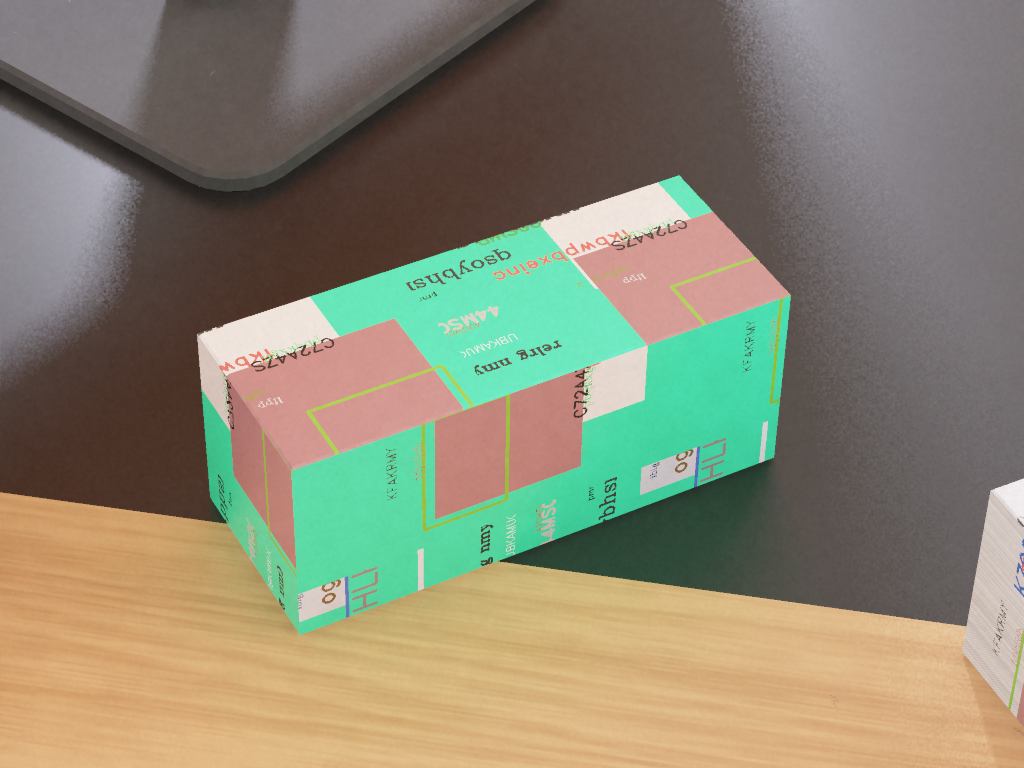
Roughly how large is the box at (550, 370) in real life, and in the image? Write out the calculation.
Real size ≈ 20.5 cm
Edge pixels: (211, 498), (780, 285)
Apparent size = sqrt((780 - 211)^2 + (498 - 285)^2) = 608 px
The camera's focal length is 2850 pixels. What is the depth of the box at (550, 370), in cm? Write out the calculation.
Distance = focal length * real size / apparent size = 2850 * 20.5 / 608 = 96.1 cm
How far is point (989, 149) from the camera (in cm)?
113.1
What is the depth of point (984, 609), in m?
0.906
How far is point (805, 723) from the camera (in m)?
0.906
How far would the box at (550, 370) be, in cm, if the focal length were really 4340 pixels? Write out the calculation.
Distance = focal length * real size / apparent size = 4340 * 20.5 / 608 = 146.3 cm
